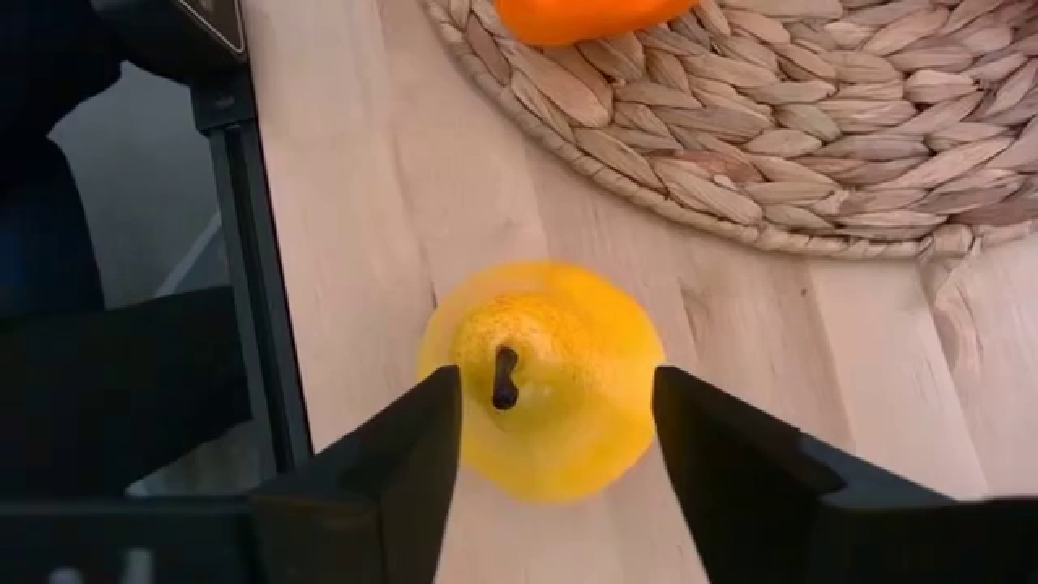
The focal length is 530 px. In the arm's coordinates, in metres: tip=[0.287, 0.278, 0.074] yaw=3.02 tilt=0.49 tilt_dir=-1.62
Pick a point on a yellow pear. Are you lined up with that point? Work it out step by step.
Yellow pear: pixel (542, 331)
Going straight down, the gripper lands at: (566, 382)
Offset right in the image ≈ -0.004 m
Offset up in the image ≈ 0.011 m
Image right, in the arm's axes = (cos(yaw), sin(yaw)) = (cos(3.02), sin(3.02)) = (-0.993, 0.121)
Image up, in the arm's axes = (-sin(yaw), cos(yaw)) = (-0.121, -0.993)
Move = offset right · image right + offset up · image up = -0.004 · (-0.993, 0.121) + 0.011 · (-0.121, -0.993) = (0.003, -0.011) m
New position = tip + move = (0.287, 0.278) + (0.003, -0.011) = (0.290, 0.267) m
Length of the move = √(0.003² + (-0.011)²) = 0.011 m
Lined up (within 0.02 m)? 0.011 < 0.02, so yes
